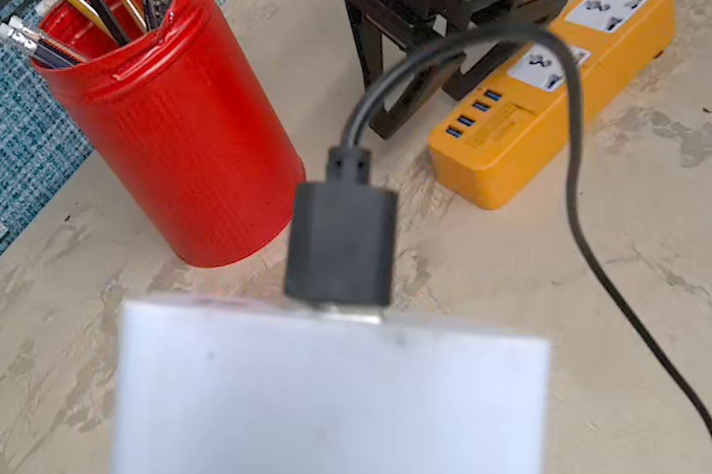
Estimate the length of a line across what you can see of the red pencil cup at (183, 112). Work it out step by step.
Physical size: about 9.6 cm
Edge pixels: (102, 156), (254, 75)
Size in the image = sqrt((254 - 102)^2 + (156 - 75)^2) = 172 px
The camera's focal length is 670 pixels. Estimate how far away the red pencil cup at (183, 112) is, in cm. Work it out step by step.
Distance from the camera = focal length * physical size / size in the image = 670 * 9.6 / 172 = 37.4 cm
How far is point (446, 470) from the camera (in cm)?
6.8
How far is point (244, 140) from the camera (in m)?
0.39
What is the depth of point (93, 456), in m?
0.38
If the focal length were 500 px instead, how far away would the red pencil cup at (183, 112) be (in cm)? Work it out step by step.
Distance from the camera = focal length * physical size / size in the image = 500 * 9.6 / 172 = 27.9 cm
